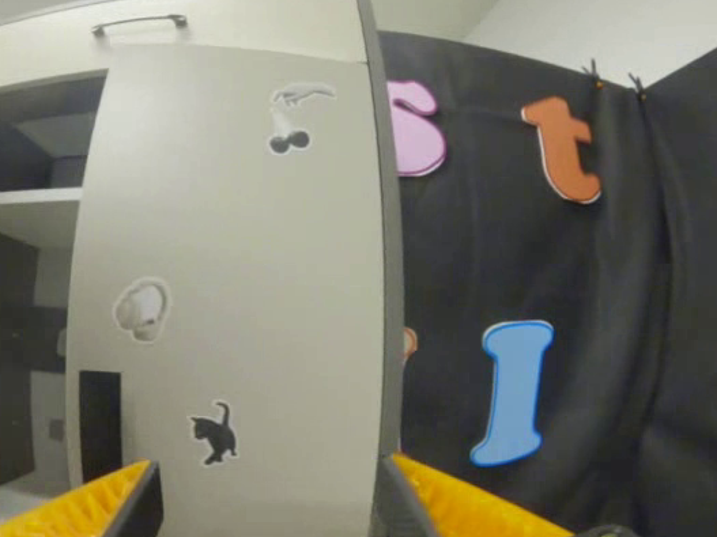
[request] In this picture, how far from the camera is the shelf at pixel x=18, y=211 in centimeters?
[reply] 38.5 cm
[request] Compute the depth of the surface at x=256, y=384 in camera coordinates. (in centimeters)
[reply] 36.8 cm
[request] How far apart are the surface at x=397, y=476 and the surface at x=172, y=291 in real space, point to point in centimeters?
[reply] 30.3 cm
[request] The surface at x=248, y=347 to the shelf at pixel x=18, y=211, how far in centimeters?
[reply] 32.7 cm
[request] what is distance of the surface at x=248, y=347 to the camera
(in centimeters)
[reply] 37.3 cm
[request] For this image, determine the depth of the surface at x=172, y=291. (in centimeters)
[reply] 36.8 cm
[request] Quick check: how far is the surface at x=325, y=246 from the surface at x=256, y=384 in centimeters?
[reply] 15.5 cm
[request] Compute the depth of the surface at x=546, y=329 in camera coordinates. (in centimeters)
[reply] 80.8 cm
